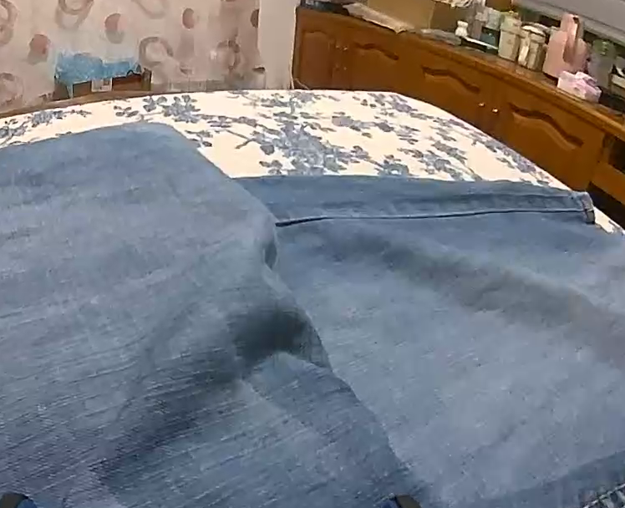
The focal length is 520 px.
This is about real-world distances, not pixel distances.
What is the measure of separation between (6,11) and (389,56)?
1.363 meters

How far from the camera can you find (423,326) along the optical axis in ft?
0.594

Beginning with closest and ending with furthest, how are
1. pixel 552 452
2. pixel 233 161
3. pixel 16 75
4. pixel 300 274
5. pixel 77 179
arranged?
1. pixel 552 452
2. pixel 77 179
3. pixel 300 274
4. pixel 233 161
5. pixel 16 75

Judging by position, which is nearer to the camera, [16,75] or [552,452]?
[552,452]

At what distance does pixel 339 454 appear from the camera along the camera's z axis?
0.362ft

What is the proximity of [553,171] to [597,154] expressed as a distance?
152mm

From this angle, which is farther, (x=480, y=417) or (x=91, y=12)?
(x=91, y=12)

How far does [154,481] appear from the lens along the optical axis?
0.320 feet

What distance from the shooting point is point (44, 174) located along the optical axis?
172mm

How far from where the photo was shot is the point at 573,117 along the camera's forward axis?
1.217 meters

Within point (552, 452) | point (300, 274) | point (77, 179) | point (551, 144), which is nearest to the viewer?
point (552, 452)

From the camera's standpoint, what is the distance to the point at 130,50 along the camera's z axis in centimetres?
183.8

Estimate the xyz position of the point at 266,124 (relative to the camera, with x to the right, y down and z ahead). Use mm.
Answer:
(-30, -94, 368)

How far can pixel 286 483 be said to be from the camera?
10.2cm

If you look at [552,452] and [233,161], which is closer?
[552,452]

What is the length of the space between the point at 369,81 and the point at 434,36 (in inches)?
12.76

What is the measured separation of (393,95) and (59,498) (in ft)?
1.636

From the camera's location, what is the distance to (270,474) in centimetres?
10.3

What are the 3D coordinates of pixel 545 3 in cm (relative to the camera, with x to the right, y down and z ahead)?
(88.0, -95.0, 161.3)

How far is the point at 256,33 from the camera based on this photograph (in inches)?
80.91

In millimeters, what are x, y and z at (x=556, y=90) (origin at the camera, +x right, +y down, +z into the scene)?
(682, -477, 1281)

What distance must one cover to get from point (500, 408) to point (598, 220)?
0.898ft

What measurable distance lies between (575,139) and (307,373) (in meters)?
1.350
